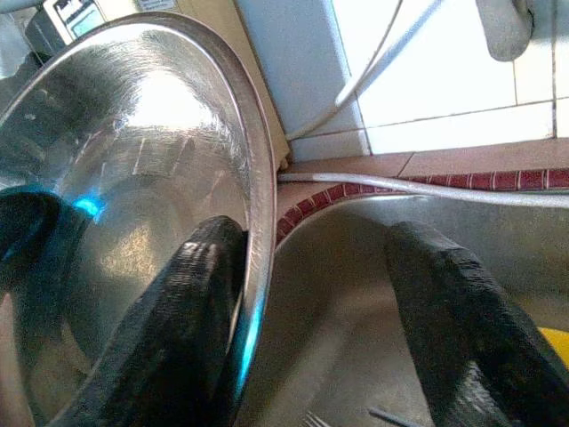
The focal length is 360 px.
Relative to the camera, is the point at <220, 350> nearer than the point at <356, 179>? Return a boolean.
true
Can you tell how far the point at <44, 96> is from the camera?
16.1cm
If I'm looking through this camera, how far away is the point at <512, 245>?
32.0cm
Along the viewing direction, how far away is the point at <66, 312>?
15.7cm
